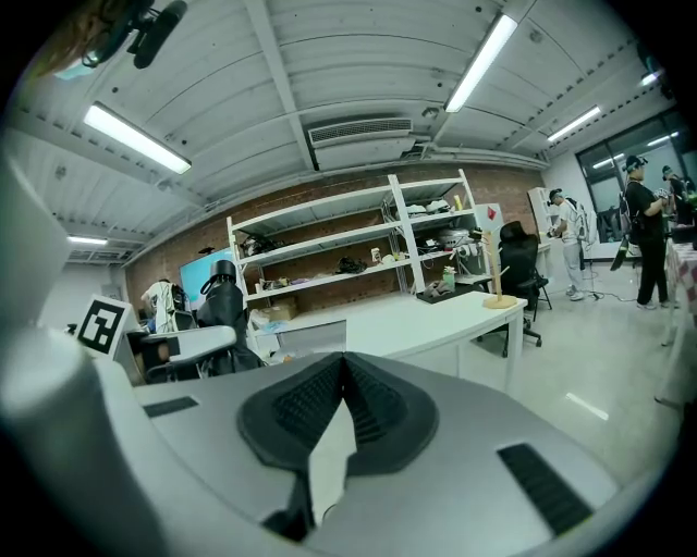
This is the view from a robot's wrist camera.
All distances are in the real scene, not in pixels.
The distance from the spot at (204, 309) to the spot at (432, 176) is 3.2 m.
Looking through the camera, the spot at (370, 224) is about 2.3 m away.
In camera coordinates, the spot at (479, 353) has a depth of 1.3 m.
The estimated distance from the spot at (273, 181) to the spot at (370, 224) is 1.6 m.
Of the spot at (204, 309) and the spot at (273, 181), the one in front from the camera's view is the spot at (204, 309).
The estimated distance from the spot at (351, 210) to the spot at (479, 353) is 2.3 m.
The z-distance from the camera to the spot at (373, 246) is 2.3 m.
